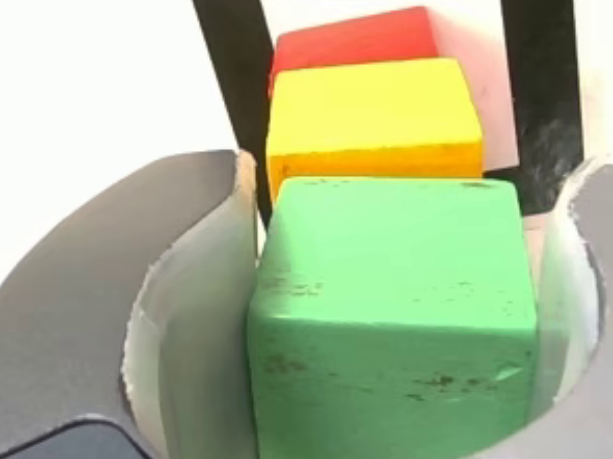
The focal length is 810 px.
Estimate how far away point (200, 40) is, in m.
0.226
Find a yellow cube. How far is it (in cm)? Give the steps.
Position in the image: (385, 119)
Opposite edges: (269, 137), (474, 114)
Size in the image = √((474 - 269)² + (137 - 114)²) = 206 px
Actual size ≈ 3.9 cm
Depth = focal length · actual size / size in the image = 810 · 3.9 / 206 = 15.3 cm
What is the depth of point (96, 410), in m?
0.074
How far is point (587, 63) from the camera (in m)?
0.219
